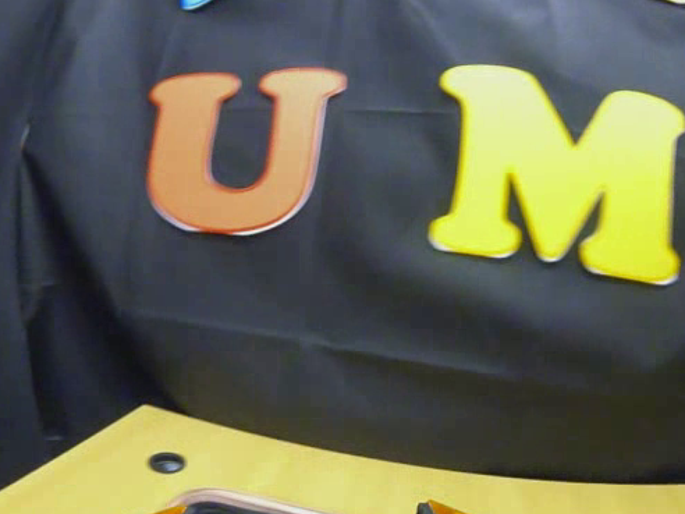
Question: How far apart are pixel (x=210, y=369) and pixel (x=595, y=89) in real space, point to point?
Answer: About 685 millimeters

Question: what's the real distance pixel (x=163, y=9) to pixel (x=169, y=145)
Answer: About 306 millimeters

Question: Find the distance between pixel (x=169, y=145) and the camera.
Answer: About 592 millimeters

Question: Report the depth value at pixel (x=163, y=9).
Answer: About 596 millimeters

Question: Checking: how far is pixel (x=595, y=89) from my camera right now?
Answer: About 467 millimeters

Question: Quick one: depth of pixel (x=25, y=84)?
Answer: About 589 millimeters

